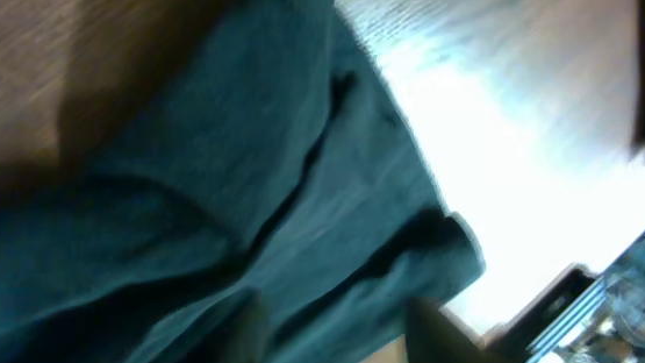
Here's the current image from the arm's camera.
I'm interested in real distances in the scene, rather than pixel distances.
How far from point 287,303 is point 597,87? Answer: ~10.2 inches
How far from the camera would you say point 250,165 is? Answer: ~5.7 inches
Is point 194,68 more than 9 inches from where the picture was taken? Write 1 for yes and 0 for no. Answer: 0
How far does the camera sit from point 241,89? Answer: ~5.3 inches
So how much further back is point 597,87 than point 384,116, then? Answer: ~3.0 inches
does point 122,279 sit closer to the lens than point 287,303 does
Write 1 for yes and 0 for no. Answer: 1
